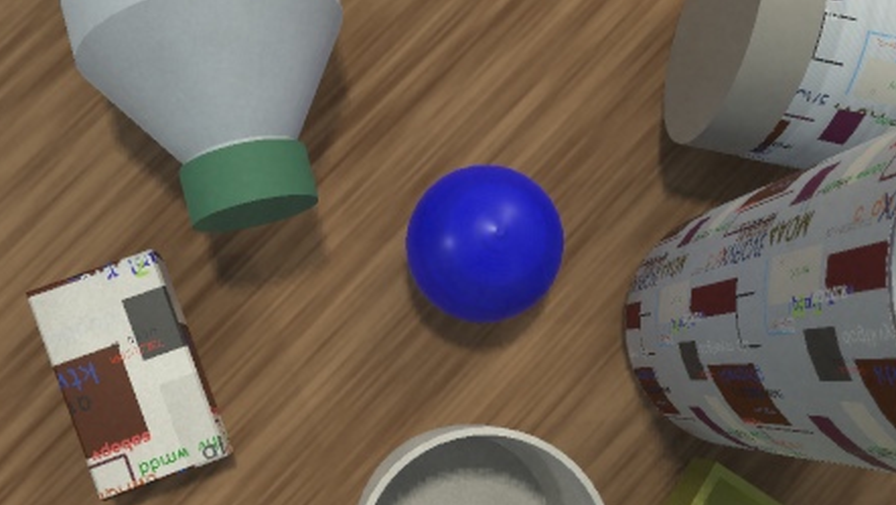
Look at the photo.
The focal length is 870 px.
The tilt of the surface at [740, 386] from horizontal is 90°.
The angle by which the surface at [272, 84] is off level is 47°.
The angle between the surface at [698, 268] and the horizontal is 90°.
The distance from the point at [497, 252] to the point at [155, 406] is 9 cm.
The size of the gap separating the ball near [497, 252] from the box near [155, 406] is 6 cm.
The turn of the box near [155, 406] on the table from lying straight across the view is 69°.
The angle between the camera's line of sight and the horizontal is 78°.
